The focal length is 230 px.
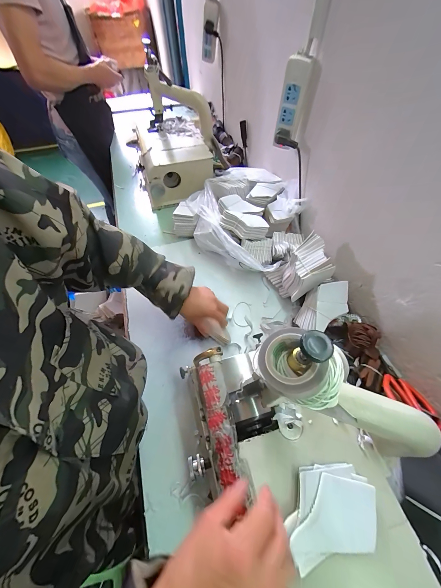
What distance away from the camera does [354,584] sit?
250 mm

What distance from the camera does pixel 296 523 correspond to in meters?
0.263

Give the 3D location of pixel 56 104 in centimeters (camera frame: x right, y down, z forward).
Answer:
(-63.1, -72.8, 86.8)

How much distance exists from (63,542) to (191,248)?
61.9 centimetres

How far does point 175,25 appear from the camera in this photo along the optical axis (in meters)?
1.860

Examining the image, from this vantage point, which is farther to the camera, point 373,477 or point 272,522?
point 373,477

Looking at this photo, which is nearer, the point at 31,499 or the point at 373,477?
the point at 31,499

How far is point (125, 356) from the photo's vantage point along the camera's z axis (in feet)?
1.437

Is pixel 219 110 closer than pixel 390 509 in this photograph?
No

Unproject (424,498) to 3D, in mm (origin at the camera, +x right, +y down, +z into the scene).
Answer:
(293, 294, 324)

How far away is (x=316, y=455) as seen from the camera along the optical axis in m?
0.315

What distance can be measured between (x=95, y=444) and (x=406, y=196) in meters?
0.792

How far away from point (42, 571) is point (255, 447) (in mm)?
257

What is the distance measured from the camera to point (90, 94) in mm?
903

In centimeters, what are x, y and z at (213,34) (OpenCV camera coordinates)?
(-2.5, -93.7, 81.5)

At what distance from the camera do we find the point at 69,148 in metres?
0.981

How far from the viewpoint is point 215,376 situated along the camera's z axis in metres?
0.369

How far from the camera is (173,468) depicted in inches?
16.58

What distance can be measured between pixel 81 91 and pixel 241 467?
130.9cm

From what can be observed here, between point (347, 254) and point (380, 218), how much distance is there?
0.236 meters

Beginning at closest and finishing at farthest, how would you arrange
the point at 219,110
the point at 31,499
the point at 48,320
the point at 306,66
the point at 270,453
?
the point at 31,499 < the point at 48,320 < the point at 270,453 < the point at 306,66 < the point at 219,110

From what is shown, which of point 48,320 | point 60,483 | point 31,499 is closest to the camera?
point 31,499

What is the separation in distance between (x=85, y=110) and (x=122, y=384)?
110.8 centimetres
